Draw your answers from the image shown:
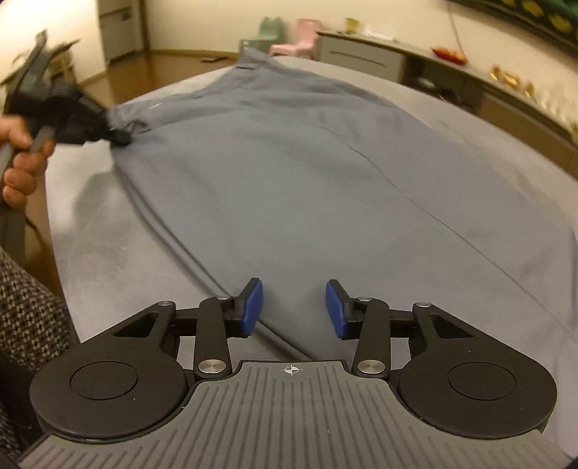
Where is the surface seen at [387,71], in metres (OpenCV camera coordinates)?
(0.557, -0.971, 1.339)

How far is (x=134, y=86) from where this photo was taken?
225.4cm

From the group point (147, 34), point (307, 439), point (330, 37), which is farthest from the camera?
point (147, 34)

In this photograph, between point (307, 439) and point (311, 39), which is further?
point (311, 39)

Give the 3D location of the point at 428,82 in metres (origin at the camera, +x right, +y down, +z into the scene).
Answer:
(0.822, -0.922, 1.314)

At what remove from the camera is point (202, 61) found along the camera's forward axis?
2.550 meters

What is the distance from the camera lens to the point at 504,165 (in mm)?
306

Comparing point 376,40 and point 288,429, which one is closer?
point 288,429

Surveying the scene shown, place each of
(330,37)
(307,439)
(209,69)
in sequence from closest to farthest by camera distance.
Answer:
(307,439) < (330,37) < (209,69)

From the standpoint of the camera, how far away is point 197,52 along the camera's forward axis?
2.815m

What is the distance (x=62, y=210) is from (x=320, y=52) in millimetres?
1864

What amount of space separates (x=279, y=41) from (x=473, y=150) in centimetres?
228.0

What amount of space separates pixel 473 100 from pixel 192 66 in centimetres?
277.3

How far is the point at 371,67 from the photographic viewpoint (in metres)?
1.387

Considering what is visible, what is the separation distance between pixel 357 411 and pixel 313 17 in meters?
2.434

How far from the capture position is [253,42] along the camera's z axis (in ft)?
6.143

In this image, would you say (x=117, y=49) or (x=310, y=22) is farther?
(x=117, y=49)

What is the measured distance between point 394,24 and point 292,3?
94.4 cm

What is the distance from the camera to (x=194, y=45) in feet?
9.115

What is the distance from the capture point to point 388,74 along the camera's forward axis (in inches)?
52.97

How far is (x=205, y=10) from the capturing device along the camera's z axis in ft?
7.434

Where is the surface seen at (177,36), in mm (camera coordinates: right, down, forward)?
(-1695, -2872, 2871)

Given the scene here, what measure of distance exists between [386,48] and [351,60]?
25.9 centimetres
